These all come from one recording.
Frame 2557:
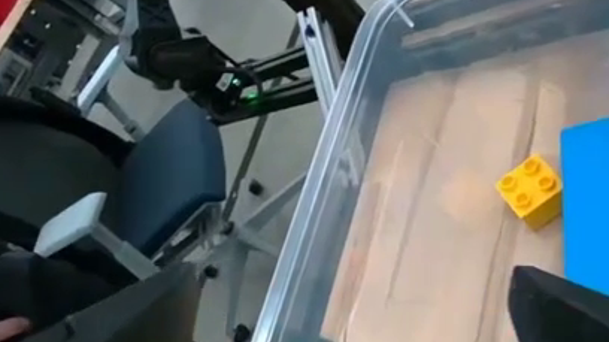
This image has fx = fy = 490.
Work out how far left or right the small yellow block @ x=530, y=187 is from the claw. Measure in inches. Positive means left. -4.8
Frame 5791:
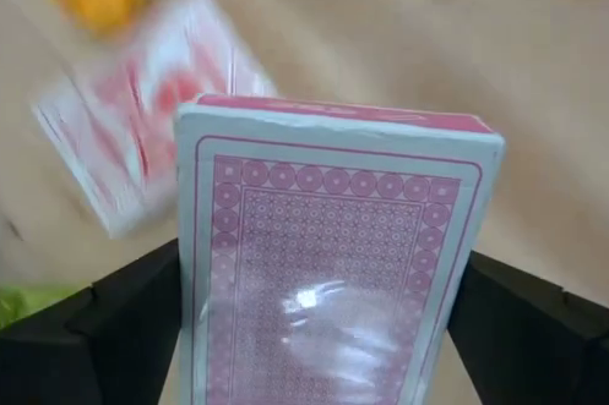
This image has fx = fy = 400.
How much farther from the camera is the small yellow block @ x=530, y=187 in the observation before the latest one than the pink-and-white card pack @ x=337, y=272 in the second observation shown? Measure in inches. 7.9
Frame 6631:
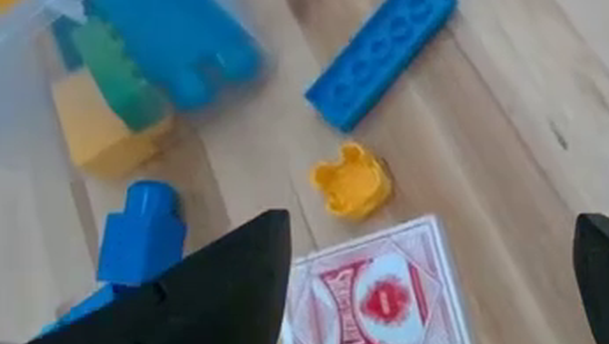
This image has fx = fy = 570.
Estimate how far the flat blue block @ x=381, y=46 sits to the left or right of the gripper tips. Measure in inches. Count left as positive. +0.4
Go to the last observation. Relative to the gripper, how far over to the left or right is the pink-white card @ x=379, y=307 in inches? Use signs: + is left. +0.4
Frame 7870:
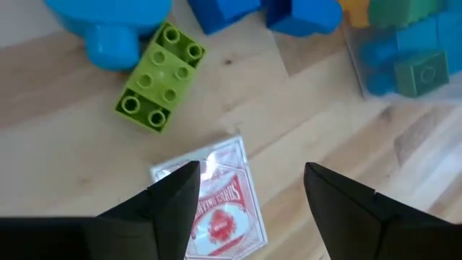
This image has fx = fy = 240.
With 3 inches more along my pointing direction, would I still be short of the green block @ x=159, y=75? nope
